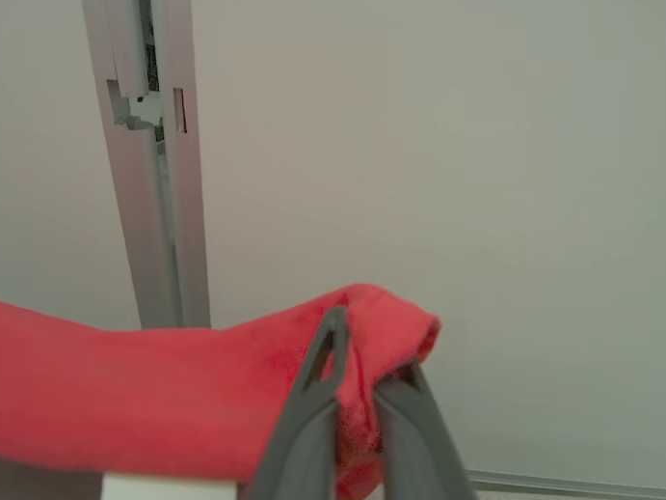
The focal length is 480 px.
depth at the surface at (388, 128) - 15.6 inches
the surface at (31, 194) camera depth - 17.5 inches
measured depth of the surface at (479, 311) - 18.4 inches
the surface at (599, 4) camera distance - 13.7 inches
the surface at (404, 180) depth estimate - 16.4 inches
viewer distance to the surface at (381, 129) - 15.7 inches
